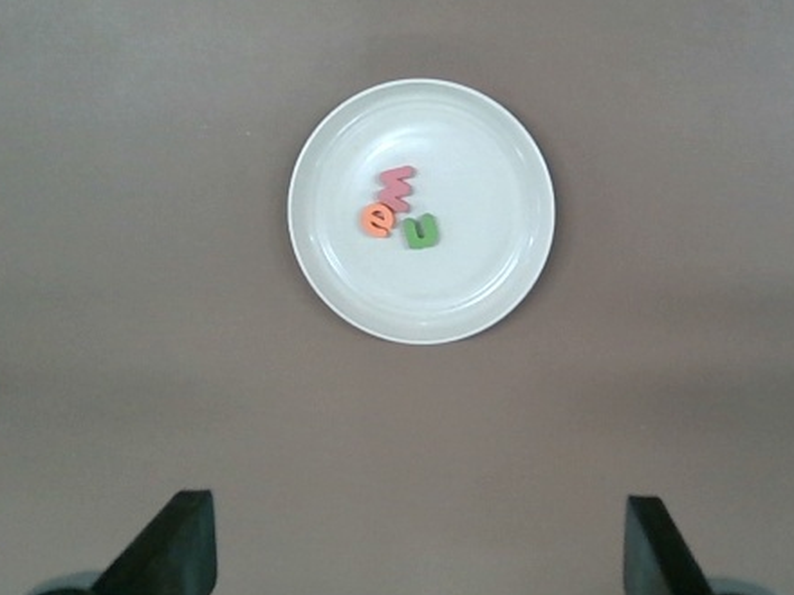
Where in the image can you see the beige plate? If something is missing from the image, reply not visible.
(486, 273)

